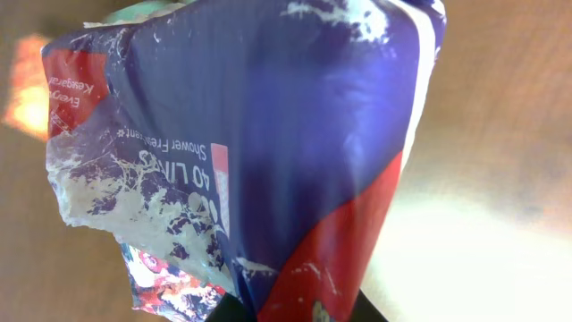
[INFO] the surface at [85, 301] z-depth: 22.1 cm
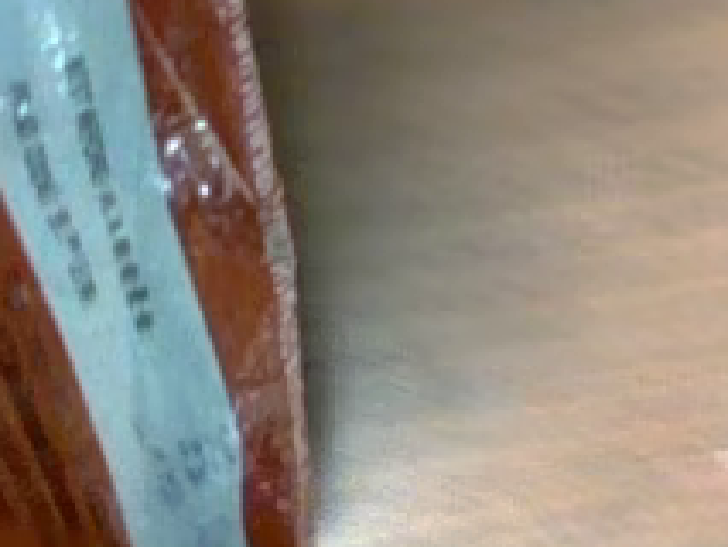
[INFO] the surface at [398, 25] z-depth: 7.7 cm
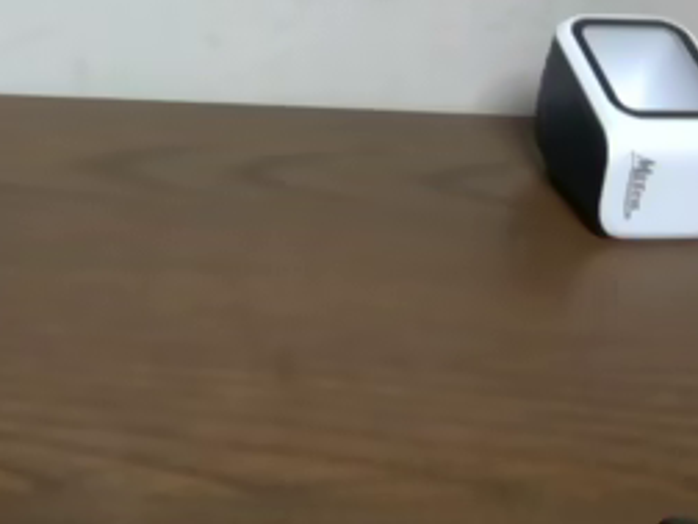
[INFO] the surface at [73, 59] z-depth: 55.4 cm
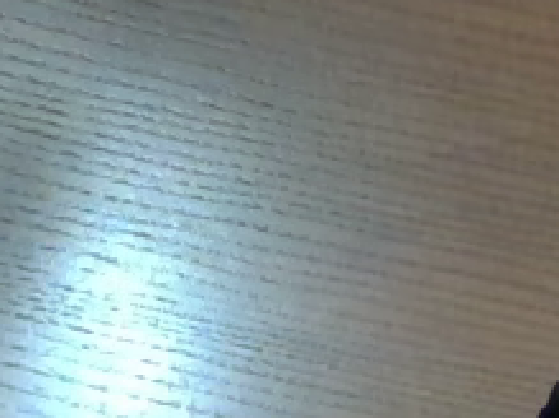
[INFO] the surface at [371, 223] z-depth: 22.0 cm
